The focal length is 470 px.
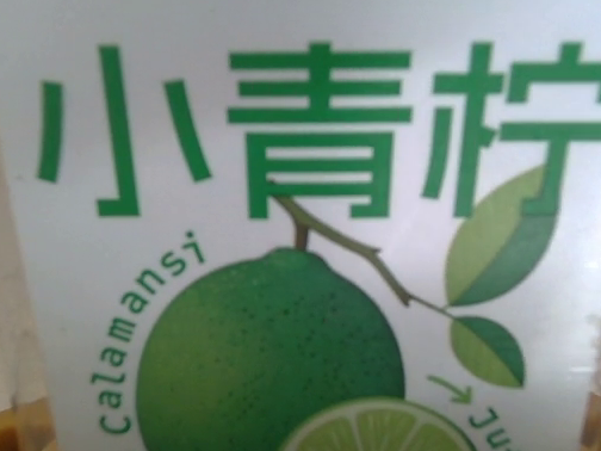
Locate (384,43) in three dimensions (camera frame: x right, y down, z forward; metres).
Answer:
(0.007, -0.016, 0.040)

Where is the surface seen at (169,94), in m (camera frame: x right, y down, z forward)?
(-0.012, -0.012, 0.041)

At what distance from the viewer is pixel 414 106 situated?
0.041 meters

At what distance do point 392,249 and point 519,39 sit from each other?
0.070 ft

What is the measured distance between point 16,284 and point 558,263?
5.5 cm

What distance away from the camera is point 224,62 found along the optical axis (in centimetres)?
4.0

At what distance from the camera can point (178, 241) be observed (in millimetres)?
45

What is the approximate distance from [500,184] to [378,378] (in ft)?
0.074

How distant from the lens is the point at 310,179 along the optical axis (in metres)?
0.043

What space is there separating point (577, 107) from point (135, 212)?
1.64 inches

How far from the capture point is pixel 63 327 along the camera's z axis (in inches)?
1.90

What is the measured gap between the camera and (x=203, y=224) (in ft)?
0.145

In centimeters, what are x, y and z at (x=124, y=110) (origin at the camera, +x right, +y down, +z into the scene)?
(-1.6, -1.0, 4.2)

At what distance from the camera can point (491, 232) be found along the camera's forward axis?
0.144 feet

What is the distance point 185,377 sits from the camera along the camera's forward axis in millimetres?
48

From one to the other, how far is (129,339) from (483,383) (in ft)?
0.120

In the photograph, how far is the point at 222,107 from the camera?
41 millimetres
